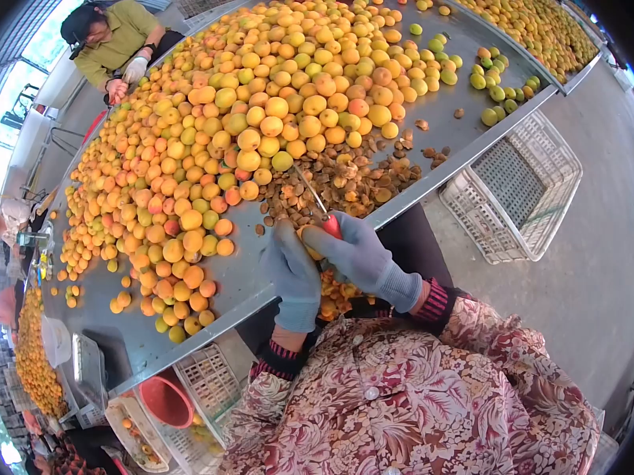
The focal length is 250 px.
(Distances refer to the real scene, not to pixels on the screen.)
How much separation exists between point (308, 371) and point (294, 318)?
0.222 feet

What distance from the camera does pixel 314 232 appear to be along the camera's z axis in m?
0.252

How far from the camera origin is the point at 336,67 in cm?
44.0

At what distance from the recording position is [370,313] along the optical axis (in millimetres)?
385

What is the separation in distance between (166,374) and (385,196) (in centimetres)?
82.8

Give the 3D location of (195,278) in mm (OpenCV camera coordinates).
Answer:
(-246, 81, 448)

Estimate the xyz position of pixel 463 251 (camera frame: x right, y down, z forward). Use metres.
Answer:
(0.510, 0.042, 0.738)

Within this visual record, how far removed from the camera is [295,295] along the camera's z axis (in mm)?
280

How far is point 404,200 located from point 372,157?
5.03 inches

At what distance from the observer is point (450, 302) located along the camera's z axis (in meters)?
0.237

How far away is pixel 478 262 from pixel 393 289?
68.7 centimetres

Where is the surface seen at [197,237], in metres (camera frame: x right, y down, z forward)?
(-0.237, -0.002, 0.445)

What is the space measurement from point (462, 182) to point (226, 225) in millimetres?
635

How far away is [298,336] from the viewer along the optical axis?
285 mm

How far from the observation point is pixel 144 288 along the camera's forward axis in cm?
45.3

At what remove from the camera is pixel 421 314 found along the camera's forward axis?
9.58 inches

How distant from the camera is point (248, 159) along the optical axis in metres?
0.439

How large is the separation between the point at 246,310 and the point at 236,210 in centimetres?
21.2
